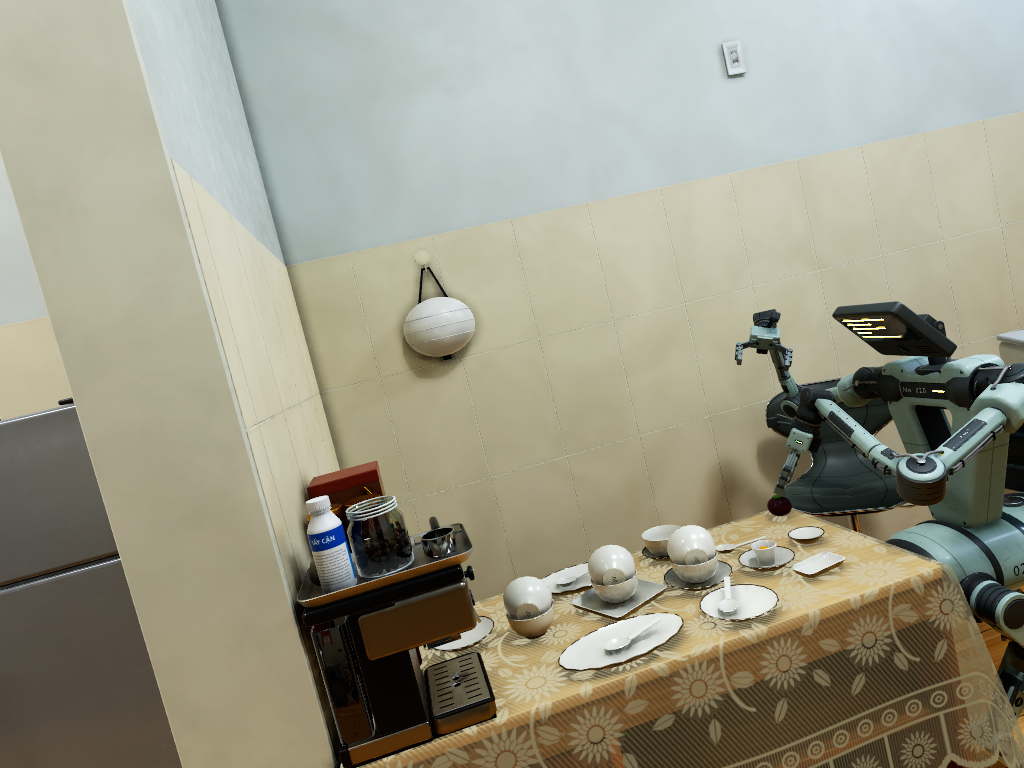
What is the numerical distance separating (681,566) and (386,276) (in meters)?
1.393

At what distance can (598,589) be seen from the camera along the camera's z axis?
4.654 feet

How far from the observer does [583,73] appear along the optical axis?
237.3cm

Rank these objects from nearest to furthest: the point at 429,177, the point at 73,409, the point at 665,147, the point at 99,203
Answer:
the point at 99,203 < the point at 73,409 < the point at 429,177 < the point at 665,147

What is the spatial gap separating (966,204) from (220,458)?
298.2 cm

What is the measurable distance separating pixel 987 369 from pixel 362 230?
1825mm

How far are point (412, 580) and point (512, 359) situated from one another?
53.02 inches

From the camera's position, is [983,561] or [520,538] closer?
[983,561]

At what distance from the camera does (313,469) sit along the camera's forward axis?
65.20 inches

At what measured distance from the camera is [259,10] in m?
2.159

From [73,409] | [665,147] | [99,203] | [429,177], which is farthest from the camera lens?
[665,147]

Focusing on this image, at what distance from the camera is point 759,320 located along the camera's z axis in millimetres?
2025

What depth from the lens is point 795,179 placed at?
8.349 ft

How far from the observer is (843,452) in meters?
2.316

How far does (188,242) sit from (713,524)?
2125mm

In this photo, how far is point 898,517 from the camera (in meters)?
2.687

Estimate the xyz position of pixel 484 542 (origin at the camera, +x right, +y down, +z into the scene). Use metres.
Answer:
(-0.099, 0.570, 2.363)

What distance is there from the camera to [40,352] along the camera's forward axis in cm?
207.0

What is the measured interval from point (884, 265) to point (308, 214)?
87.41 inches

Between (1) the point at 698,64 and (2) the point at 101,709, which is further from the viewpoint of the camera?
(1) the point at 698,64

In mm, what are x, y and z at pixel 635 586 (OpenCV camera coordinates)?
(267, 438, 1419)

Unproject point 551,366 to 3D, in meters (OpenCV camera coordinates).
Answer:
(0.144, -0.064, 2.387)

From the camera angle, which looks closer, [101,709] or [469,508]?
[101,709]
